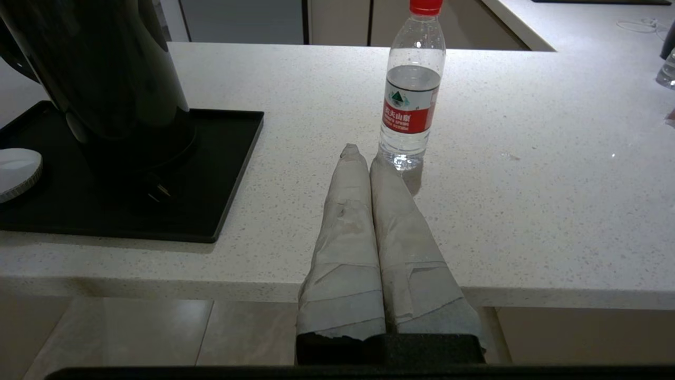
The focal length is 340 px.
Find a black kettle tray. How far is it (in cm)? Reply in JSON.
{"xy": [74, 206], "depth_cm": 39.0}
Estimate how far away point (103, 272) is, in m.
0.338
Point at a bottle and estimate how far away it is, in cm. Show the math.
Position in the image: (415, 64)
Opposite edges: (387, 80), (438, 87)
Size in pixels = √((438 - 387)² + (87 - 80)²) = 51 px
Real size ≈ 5.8 cm
Depth = focal length × real size / size in pixels = 340 × 5.8 / 51 = 38.7 cm
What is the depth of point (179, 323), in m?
1.113
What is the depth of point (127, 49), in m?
0.343
